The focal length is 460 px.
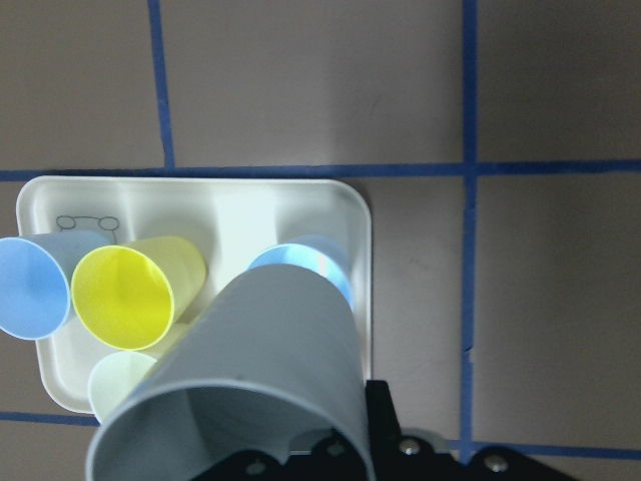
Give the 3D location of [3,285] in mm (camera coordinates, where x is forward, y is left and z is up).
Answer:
(351, 243, -32)

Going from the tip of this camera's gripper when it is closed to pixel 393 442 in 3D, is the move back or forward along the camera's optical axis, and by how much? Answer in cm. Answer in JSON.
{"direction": "back", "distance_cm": 4.4}

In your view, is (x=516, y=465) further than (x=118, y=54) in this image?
No

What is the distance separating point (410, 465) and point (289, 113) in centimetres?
30.1

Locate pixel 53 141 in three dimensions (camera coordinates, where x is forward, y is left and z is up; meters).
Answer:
(0.395, 0.230, 0.086)

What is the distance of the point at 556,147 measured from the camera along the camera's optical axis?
0.340 m

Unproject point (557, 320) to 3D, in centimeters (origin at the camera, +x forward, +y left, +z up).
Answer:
(36.7, -18.5, -6.1)

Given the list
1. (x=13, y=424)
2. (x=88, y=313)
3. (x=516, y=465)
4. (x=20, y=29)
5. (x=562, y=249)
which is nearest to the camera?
(x=516, y=465)

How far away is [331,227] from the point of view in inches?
14.64

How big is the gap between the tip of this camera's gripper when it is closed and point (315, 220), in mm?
226

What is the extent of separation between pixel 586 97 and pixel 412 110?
0.401ft

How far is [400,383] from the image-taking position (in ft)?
1.302

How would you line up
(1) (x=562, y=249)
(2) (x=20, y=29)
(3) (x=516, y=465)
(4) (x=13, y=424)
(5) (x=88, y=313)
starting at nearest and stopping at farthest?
(3) (x=516, y=465) < (5) (x=88, y=313) < (1) (x=562, y=249) < (2) (x=20, y=29) < (4) (x=13, y=424)

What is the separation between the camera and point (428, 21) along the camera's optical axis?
0.335 metres

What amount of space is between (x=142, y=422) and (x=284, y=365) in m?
0.057

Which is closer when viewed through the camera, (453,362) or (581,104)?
(581,104)

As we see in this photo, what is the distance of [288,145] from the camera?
1.206 ft

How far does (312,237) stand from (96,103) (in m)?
0.213

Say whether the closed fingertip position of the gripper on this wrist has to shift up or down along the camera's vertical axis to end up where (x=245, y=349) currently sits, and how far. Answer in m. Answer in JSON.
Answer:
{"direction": "up", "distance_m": 0.030}

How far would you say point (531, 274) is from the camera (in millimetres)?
362

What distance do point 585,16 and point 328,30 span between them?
0.590ft

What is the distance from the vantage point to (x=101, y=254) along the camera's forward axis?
32.6 centimetres

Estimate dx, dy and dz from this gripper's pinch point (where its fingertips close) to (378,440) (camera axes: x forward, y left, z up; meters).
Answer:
(-0.040, -0.002, 0.006)

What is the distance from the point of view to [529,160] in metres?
0.345

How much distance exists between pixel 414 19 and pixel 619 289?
255mm

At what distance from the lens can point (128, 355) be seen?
1.083 ft

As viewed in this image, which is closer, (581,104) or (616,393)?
(581,104)
